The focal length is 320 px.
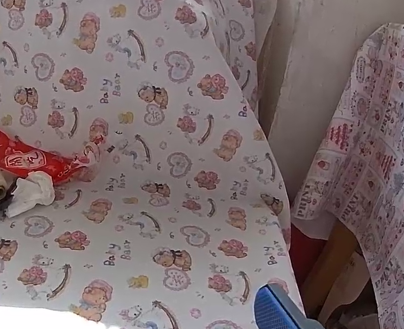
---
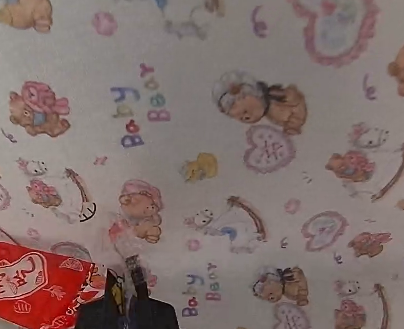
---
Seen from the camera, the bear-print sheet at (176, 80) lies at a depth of 121 millimeters.
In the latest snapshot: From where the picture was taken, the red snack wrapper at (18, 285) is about 163 millimeters away.
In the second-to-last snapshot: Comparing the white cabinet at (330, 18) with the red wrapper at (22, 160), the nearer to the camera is the red wrapper.
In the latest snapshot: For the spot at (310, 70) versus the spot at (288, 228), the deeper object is the spot at (288, 228).
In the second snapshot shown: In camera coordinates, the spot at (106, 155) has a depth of 145 millimeters.
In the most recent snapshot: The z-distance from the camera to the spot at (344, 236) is 184 millimeters.
